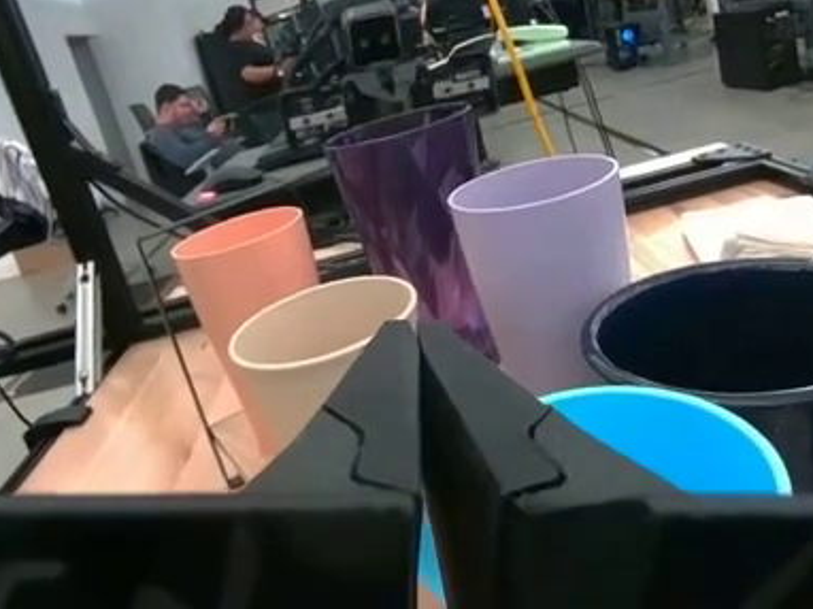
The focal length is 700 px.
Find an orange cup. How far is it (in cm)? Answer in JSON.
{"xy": [243, 260], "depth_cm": 36.6}
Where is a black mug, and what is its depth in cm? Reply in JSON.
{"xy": [792, 339], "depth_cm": 26.2}
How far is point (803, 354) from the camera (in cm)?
25.8
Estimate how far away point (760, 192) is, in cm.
70.2
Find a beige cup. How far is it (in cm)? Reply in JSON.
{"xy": [318, 333], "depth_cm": 33.0}
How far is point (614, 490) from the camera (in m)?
0.060
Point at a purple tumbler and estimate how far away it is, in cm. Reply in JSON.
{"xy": [541, 222], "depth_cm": 28.5}
